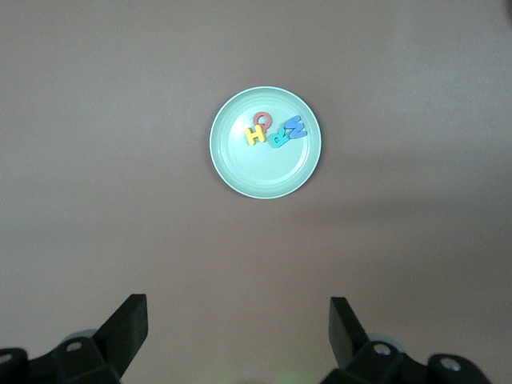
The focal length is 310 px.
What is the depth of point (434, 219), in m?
0.596
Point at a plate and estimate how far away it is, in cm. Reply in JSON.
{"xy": [264, 160], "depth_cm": 58.1}
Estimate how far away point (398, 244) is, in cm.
60.8
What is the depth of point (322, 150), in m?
0.578
